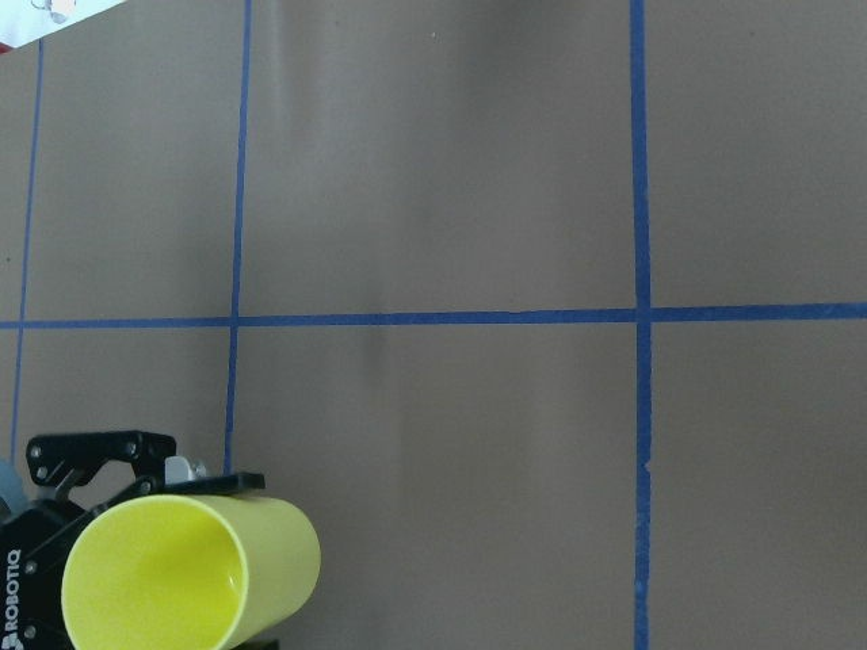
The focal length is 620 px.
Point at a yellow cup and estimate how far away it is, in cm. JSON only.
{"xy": [170, 572], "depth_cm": 28.9}
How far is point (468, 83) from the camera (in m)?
0.517
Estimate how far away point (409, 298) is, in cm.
53.2
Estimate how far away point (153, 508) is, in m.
0.265
